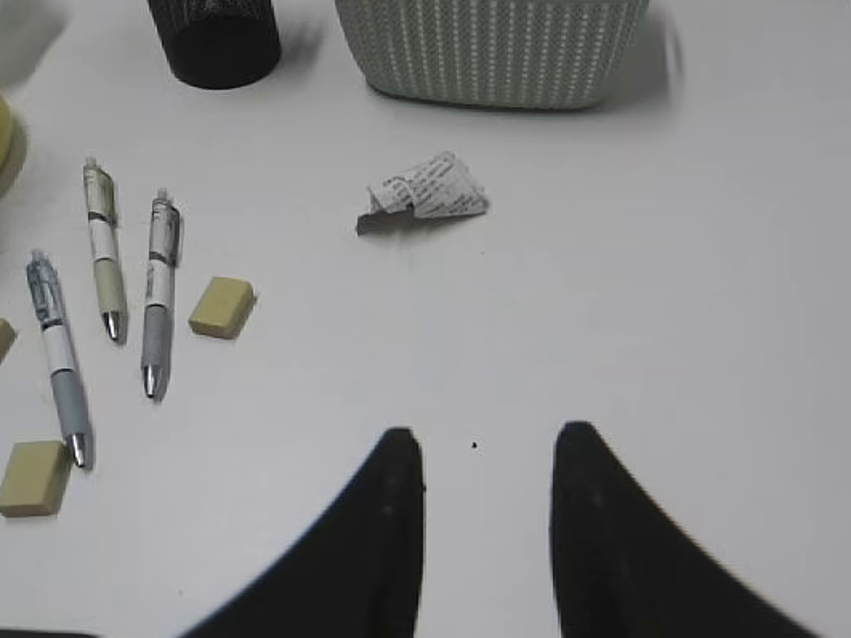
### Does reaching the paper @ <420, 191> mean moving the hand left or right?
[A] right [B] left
B

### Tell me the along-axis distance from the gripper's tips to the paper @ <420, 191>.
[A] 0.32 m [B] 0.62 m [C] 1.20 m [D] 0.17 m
A

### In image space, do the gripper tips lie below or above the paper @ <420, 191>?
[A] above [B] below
B

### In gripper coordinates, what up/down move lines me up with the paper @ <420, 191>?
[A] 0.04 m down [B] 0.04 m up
A

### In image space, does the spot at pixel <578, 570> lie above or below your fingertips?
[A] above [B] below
B

